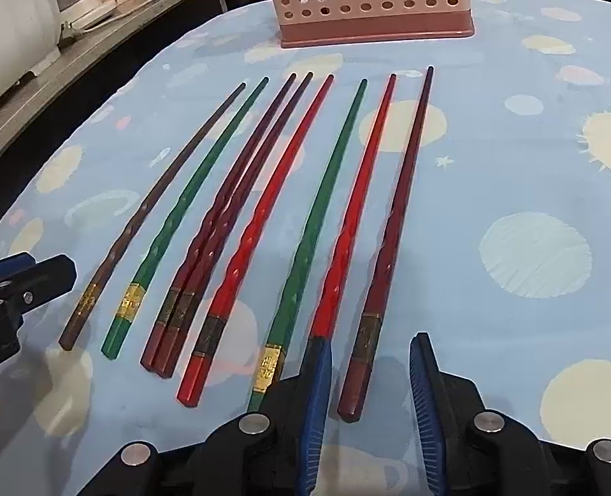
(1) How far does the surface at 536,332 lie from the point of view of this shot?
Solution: 12 centimeters
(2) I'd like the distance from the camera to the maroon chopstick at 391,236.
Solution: 17 centimeters
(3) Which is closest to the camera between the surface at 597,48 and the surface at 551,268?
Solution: the surface at 551,268
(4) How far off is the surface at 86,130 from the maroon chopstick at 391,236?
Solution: 36 centimeters
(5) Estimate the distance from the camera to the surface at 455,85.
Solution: 24 centimeters
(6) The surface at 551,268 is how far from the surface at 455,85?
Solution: 16 centimeters
